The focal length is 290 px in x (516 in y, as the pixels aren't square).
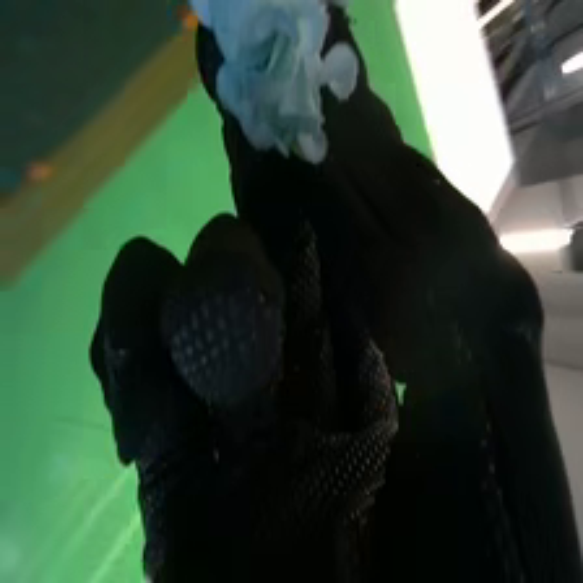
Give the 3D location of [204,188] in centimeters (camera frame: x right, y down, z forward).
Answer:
(-21.6, -13.6, 70.6)

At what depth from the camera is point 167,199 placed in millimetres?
672

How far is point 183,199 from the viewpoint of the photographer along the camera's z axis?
68.6cm

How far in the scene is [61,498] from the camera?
1.892 feet

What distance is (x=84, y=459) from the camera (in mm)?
590

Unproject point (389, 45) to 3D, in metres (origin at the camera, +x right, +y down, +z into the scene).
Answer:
(0.319, -0.462, 0.985)

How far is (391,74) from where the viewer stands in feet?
3.227

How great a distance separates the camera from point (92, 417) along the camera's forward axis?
23.53 inches

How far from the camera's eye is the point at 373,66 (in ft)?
3.120

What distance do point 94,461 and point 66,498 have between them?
60 mm

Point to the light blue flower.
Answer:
[274, 79]

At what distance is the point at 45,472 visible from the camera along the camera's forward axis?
56.7 cm
